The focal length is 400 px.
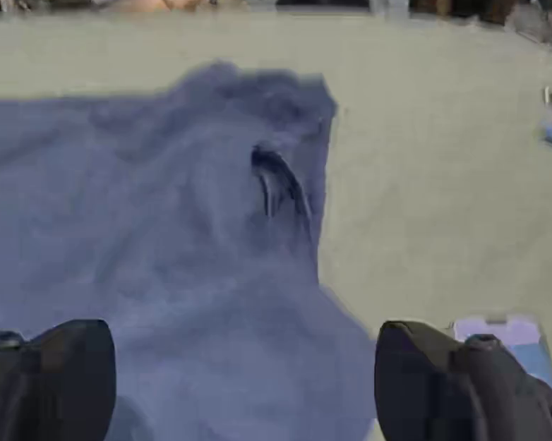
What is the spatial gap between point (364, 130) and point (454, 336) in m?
0.280

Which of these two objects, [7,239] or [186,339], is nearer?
[186,339]

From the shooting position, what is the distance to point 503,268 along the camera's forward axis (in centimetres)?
30.1

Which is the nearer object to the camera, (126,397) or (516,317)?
(126,397)

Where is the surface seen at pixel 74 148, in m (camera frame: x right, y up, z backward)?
(-0.215, 0.071, -0.387)

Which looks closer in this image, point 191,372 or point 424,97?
point 191,372

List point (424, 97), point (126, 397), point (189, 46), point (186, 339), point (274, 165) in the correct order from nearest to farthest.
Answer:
point (126, 397), point (186, 339), point (274, 165), point (424, 97), point (189, 46)

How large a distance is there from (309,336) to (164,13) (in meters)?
1.000

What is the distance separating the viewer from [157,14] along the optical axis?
0.955 metres

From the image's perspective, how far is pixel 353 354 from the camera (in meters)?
0.243

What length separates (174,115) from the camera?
42.8cm

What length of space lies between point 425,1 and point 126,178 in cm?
134.2

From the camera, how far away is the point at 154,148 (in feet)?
1.281

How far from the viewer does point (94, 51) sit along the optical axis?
0.678 m

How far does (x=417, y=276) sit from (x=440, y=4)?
129.0 cm

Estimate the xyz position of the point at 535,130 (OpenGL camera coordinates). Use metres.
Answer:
(0.367, 0.109, -0.481)

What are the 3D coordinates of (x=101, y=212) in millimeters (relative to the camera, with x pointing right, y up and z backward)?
(-145, 4, -315)

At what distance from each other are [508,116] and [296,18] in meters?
0.602

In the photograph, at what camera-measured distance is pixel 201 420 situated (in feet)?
0.673

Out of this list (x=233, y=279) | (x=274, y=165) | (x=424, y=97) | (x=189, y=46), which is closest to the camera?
(x=233, y=279)

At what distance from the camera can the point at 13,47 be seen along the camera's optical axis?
2.349 feet

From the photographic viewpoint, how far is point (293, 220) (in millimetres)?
324

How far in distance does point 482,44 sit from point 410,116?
0.517 m
